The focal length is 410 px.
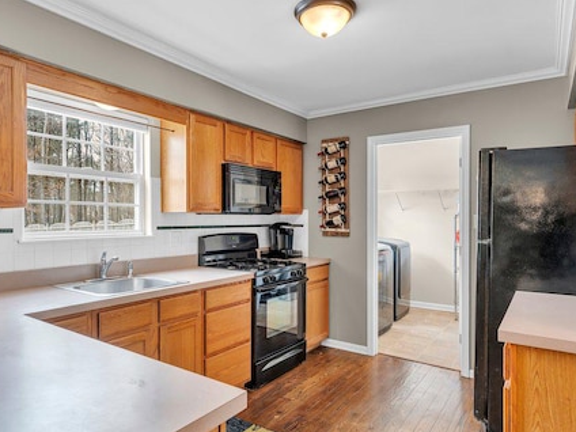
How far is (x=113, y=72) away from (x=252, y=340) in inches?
82.9

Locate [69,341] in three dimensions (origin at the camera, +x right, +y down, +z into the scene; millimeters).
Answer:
(-747, 429, 1335)

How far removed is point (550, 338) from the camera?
154 cm

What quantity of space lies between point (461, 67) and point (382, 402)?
2528mm

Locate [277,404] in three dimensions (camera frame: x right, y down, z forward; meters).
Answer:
(-0.08, 1.34, 2.87)

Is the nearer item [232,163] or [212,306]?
[212,306]

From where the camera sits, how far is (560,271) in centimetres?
228

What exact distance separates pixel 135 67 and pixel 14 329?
1.73 meters

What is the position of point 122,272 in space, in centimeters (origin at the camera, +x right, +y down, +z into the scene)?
(-117, 40, 280)

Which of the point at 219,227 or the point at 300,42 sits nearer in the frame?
the point at 300,42

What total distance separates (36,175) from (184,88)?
1145 mm

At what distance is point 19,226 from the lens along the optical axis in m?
2.26

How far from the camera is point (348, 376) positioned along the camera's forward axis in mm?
3398

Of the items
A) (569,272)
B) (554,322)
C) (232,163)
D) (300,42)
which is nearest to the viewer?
(554,322)

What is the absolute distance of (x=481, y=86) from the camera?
345cm

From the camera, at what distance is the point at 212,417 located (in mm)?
877

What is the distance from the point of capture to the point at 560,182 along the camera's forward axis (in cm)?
232

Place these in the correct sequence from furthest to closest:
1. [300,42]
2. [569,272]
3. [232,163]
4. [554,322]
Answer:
[232,163]
[300,42]
[569,272]
[554,322]

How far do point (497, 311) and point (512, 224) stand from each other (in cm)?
52

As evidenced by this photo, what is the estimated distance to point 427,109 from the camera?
3.71 meters

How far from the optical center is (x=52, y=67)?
2149mm

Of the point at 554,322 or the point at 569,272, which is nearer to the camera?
the point at 554,322

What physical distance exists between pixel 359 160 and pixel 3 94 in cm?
297
